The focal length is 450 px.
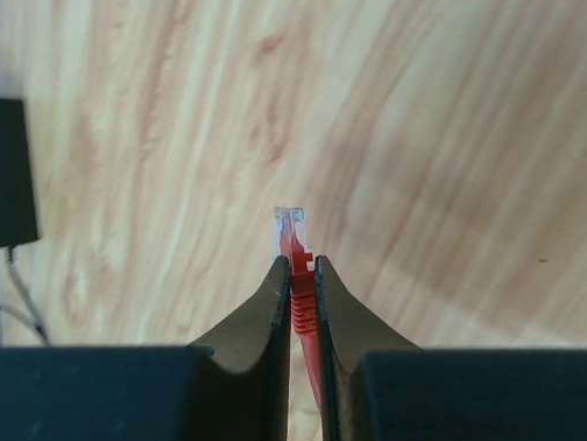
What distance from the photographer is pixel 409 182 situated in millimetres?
162

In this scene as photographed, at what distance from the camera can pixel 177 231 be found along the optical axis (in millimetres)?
245

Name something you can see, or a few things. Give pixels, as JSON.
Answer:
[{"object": "red plug", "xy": [290, 222]}]

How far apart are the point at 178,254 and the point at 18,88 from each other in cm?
19.5

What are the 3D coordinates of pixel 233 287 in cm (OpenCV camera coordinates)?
(-3.0, 3.3, 22.6)

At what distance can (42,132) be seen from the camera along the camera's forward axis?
0.32m

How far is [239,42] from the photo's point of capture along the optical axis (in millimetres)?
198

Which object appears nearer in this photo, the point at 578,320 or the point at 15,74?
the point at 578,320

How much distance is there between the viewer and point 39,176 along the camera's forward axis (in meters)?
0.33

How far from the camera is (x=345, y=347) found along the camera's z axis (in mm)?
82

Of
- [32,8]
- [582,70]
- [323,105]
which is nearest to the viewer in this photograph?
[582,70]

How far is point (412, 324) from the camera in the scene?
6.68 inches

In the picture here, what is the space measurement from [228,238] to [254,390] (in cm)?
16.7

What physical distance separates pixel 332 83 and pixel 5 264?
355mm

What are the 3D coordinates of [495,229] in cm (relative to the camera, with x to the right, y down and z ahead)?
(6.6, 0.3, 14.6)

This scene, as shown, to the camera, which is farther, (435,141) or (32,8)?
(32,8)

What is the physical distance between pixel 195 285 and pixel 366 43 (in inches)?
5.92

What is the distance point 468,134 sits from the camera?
0.15 meters
